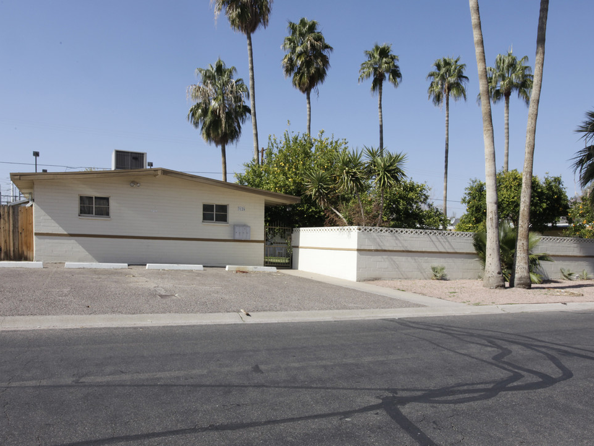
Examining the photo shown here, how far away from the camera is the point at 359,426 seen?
390 cm

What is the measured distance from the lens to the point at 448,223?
23590 millimetres

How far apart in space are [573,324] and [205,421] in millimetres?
8338

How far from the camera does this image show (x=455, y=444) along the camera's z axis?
365 cm

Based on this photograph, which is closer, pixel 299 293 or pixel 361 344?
pixel 361 344

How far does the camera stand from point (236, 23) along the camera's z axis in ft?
82.5

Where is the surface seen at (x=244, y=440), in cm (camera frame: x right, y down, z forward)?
(-42, 171, 353)

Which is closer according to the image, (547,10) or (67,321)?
(67,321)

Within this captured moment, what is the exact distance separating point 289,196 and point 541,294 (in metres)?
9.47

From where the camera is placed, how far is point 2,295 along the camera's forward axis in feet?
29.5

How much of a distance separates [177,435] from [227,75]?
2757 cm

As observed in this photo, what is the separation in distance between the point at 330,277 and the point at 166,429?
1305 centimetres

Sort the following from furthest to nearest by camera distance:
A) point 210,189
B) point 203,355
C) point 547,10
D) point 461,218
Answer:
point 461,218 → point 210,189 → point 547,10 → point 203,355

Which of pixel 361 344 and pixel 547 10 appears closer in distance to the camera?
pixel 361 344

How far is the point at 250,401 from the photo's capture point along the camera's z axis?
4.35m

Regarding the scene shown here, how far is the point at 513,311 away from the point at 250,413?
8.92m

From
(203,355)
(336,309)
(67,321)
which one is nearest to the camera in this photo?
(203,355)

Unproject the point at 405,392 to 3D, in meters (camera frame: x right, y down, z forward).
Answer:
(1.13, 1.77, 4.77)

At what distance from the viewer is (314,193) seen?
1818 centimetres

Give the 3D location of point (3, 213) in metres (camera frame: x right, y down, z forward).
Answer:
(-11.11, -0.36, 16.59)

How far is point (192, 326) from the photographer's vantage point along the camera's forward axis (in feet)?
25.3

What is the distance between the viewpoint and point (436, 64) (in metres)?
37.4

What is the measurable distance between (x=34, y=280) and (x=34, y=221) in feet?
17.9
